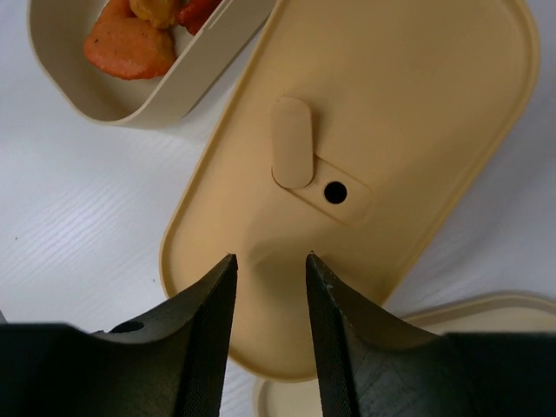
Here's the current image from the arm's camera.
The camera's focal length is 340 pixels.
- How far off is the point at (433, 257) from whoever took this picture?
- Close to 18.0cm.
- Please estimate how far the point at (433, 257) lies from the point at (392, 182).
- That's roughly 6.6cm.
- Find the depth of the point at (358, 104).
- 13.6cm or so.
- what is distance of the point at (438, 170) to the camera
- About 13.2cm.
- How far does the point at (230, 322) lie from the point of view of this shot?
- Roughly 12.4cm from the viewpoint.
